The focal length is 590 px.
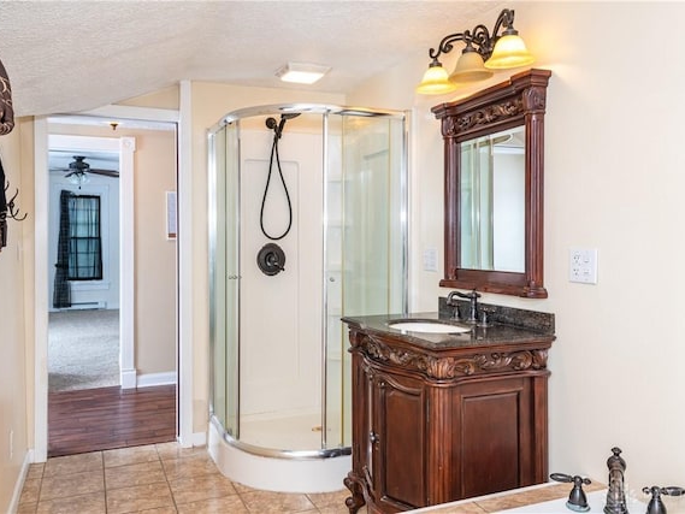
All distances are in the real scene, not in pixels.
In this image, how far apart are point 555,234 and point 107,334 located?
687cm

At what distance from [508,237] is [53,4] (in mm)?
1749

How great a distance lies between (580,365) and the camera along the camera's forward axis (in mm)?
2034

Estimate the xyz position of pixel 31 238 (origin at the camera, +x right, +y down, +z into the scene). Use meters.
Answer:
(-1.80, -0.10, 3.44)

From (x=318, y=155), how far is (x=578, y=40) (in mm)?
1947

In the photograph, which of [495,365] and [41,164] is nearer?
[495,365]

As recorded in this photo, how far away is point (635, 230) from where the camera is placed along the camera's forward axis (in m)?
1.81

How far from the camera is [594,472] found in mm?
1993

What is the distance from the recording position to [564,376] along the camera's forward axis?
6.92 ft

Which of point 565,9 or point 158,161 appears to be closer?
point 565,9

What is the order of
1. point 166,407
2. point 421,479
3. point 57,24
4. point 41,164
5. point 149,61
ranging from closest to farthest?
point 57,24 → point 421,479 → point 149,61 → point 41,164 → point 166,407

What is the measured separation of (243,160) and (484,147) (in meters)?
1.74

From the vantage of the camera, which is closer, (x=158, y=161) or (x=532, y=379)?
(x=532, y=379)

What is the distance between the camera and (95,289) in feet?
32.8

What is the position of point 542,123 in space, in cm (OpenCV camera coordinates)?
(74, -50, 218)

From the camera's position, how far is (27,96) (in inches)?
92.8

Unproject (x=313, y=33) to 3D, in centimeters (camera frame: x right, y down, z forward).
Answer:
(-13, -103, 271)

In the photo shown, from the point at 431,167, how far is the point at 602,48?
111 cm

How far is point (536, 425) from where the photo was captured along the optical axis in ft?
6.99

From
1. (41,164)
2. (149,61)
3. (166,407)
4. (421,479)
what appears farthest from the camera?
(166,407)

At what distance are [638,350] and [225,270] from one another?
2335mm

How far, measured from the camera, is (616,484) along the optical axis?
1665 mm

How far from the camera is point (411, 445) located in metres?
2.10
